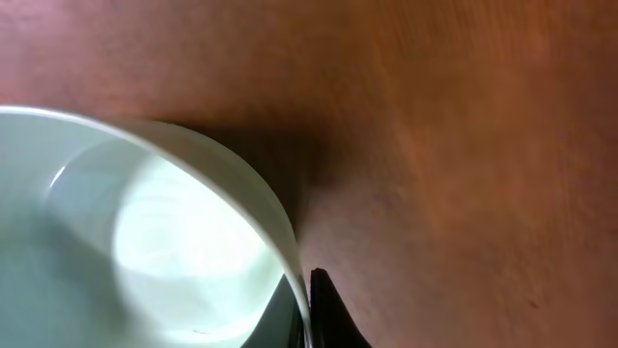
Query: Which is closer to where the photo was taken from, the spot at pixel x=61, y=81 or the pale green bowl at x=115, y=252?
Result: spot at pixel x=61, y=81
